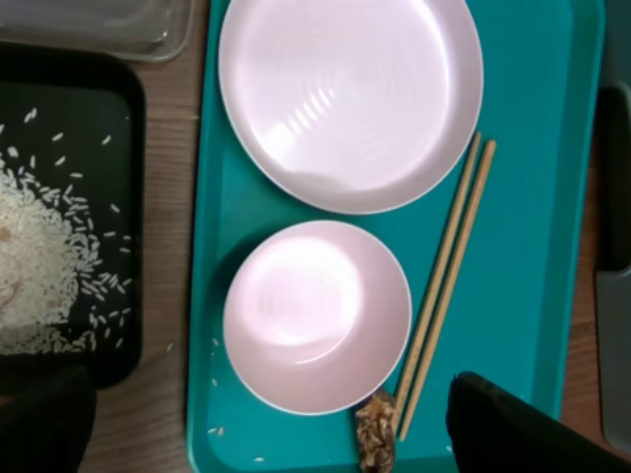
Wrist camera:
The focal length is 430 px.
How far past the fingertips, in the pointing direction, is the big white plate @ x=352, y=72?
~9.6 inches

left or right of the gripper, the teal tray @ x=504, y=333?
Right

Figure out the distance from the fingertips to the black tray @ x=80, y=86.
~9.3 inches

What move in the plane at right angles to the fingers makes the tool tip face the big white plate @ x=352, y=72 head-on?
Right 2.2 inches, then up 1.8 inches

